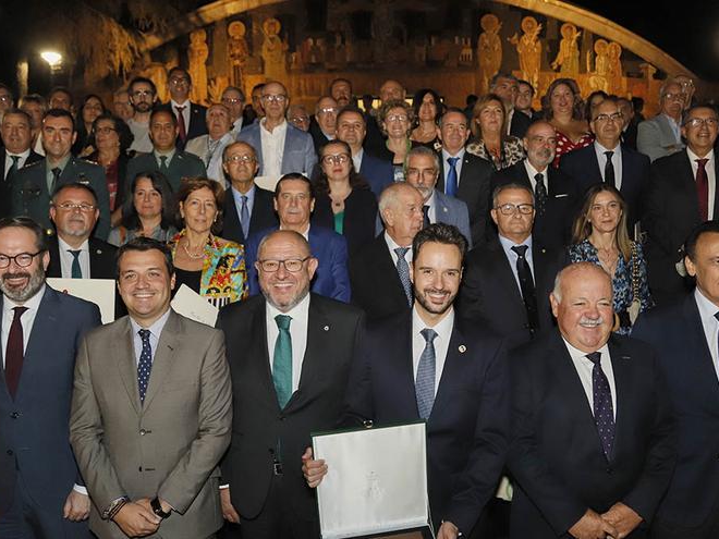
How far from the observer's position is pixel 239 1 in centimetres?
1986

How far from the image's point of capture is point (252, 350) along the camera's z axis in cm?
418

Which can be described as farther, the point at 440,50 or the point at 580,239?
the point at 440,50

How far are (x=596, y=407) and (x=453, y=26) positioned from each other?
17.9 meters

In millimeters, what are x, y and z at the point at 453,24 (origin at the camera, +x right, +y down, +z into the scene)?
(2402, -6247, 20318)

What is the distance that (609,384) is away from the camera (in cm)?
384

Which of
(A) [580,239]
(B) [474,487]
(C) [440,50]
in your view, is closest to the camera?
(B) [474,487]

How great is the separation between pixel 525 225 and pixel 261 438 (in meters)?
2.38

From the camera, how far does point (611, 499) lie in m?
3.82

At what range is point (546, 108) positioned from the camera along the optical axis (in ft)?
31.2

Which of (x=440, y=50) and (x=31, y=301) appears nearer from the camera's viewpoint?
(x=31, y=301)

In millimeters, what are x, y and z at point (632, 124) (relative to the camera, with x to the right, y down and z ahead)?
(3569, -1895, 10415)

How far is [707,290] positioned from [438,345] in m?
1.44

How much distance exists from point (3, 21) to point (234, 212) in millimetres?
11200

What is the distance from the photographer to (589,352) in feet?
12.6

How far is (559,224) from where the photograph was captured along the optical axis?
6.73 m

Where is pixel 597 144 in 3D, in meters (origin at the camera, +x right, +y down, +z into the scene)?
(2.26, -1.19, 7.56)

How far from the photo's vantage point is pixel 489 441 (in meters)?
3.84

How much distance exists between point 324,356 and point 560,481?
1.32 metres

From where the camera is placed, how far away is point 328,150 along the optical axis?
21.3 ft

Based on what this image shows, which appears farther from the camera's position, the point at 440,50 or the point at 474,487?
the point at 440,50

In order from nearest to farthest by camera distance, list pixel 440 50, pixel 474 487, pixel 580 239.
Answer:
1. pixel 474 487
2. pixel 580 239
3. pixel 440 50

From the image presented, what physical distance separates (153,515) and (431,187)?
3251 millimetres
